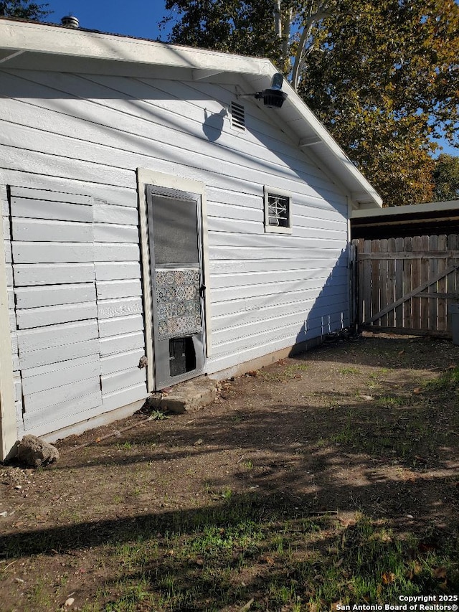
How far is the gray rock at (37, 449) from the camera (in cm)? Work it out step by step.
Edges: (15, 455), (59, 455)
Physical span ≈ 37.6 cm
Apparent span = 59 - 15 = 44 px
Focal length ≈ 440 px
Depth = focal length × physical span / apparent span = 440 × 37.6 / 44 = 376.0 cm
